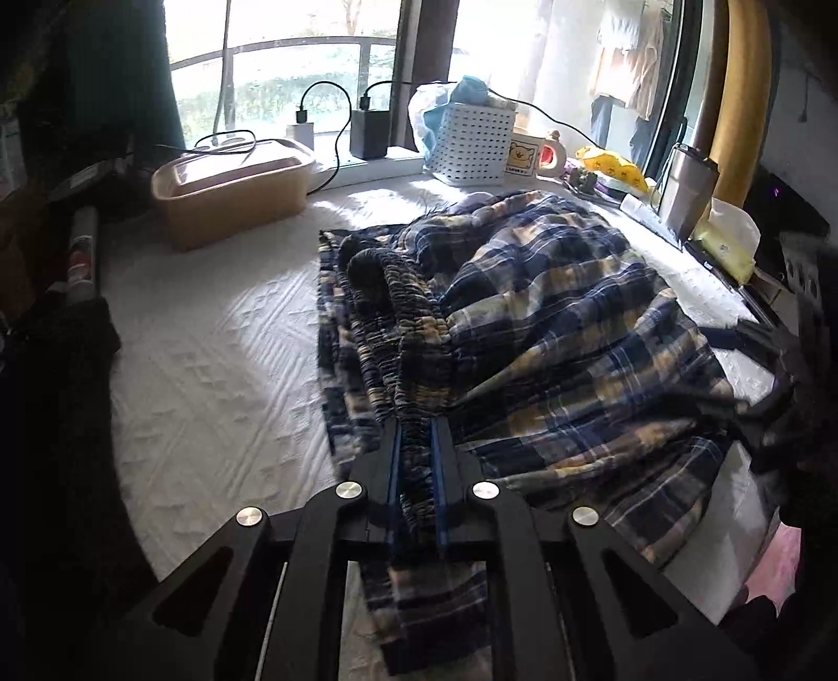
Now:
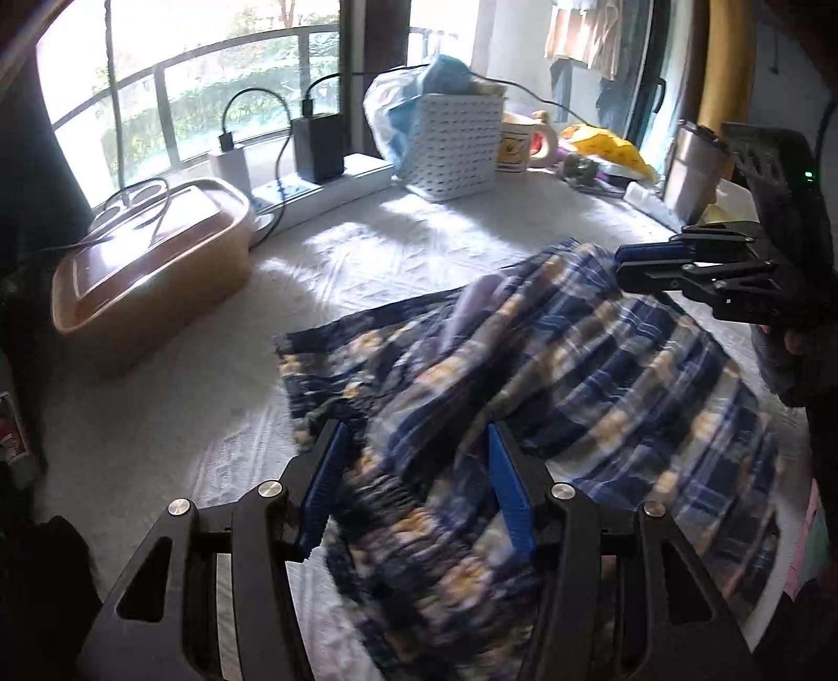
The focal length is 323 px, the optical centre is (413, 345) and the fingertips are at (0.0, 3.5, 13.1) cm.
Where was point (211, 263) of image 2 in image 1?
[281, 187]
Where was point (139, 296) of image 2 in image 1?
[225, 193]
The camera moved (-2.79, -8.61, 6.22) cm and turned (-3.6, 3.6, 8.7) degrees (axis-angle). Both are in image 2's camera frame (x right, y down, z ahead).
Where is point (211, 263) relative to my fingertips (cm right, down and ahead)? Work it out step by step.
Same point in image 1: (281, 187)
Lens distortion: too large to triangulate
Estimated depth ≈ 17.2 cm
Right of the camera ≈ -12.9 cm
Down from the camera ≈ -5.2 cm
Offset = (right, down, depth) - fingertips = (-12.9, -5.2, 17.2) - (0.0, 3.5, 13.1) = (-12.9, -8.7, 4.1) cm
Between the fingers? no
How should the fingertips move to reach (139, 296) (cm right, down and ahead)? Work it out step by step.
Same point in image 1: (225, 193)
Lens distortion: too large to triangulate
Estimated depth ≈ 13.5 cm
Right of the camera ≈ -15.9 cm
Down from the camera ≈ -2.8 cm
Offset = (right, down, depth) - fingertips = (-15.9, -2.8, 13.5) - (0.0, 3.5, 13.1) = (-15.9, -6.3, 0.4) cm
Between the fingers? no
